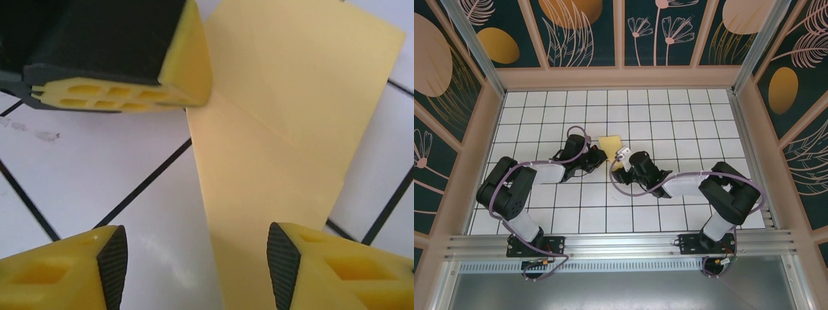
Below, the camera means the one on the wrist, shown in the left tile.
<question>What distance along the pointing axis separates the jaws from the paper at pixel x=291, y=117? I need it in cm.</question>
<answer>Looks like 6.8 cm.</answer>
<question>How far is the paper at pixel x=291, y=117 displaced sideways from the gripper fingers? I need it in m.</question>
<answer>It comes to 0.047 m right.</answer>
